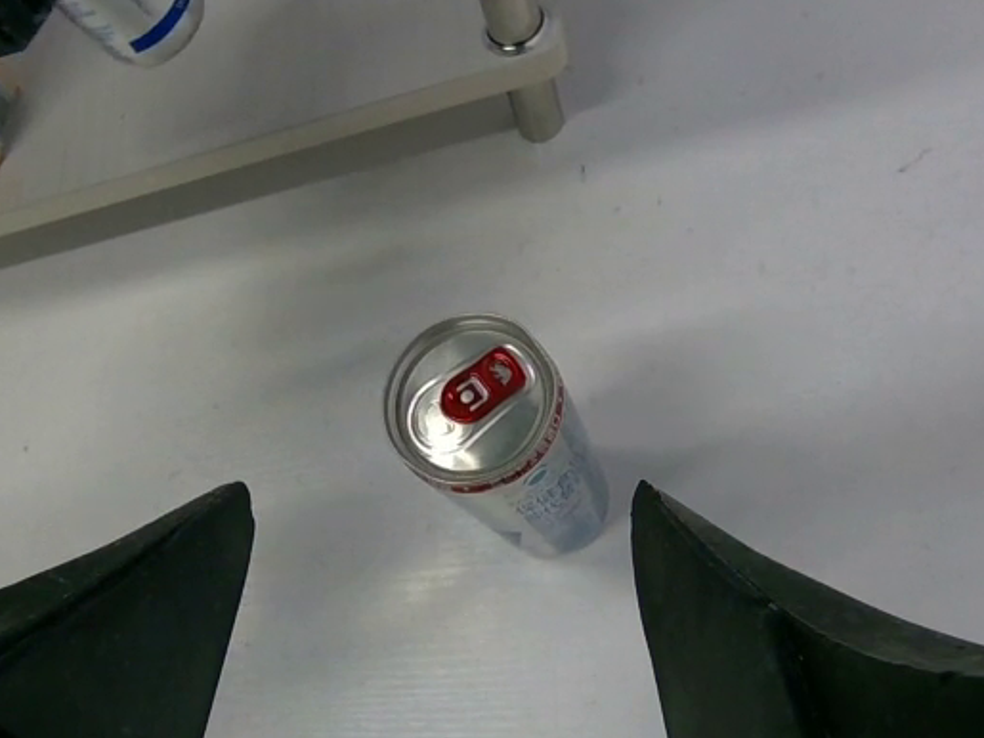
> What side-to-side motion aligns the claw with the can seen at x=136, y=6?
left: 5.1 inches
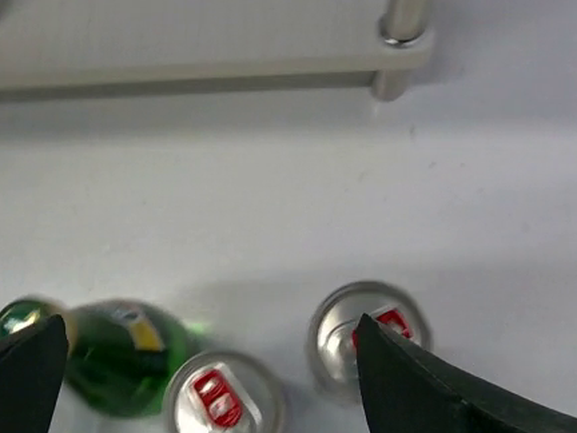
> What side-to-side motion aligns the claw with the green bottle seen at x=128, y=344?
left: 1.6 inches
